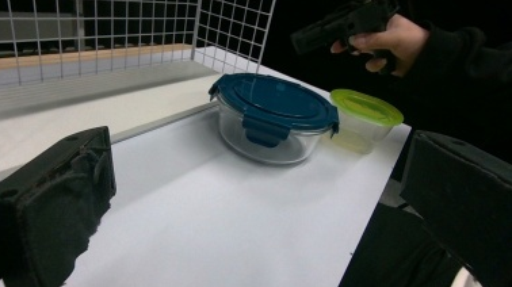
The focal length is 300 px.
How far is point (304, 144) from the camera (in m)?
0.348
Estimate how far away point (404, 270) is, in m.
0.319
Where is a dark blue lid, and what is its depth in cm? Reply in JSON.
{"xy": [272, 104], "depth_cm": 33.8}
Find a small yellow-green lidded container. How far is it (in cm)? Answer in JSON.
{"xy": [363, 104], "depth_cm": 43.5}
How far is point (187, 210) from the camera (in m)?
0.261
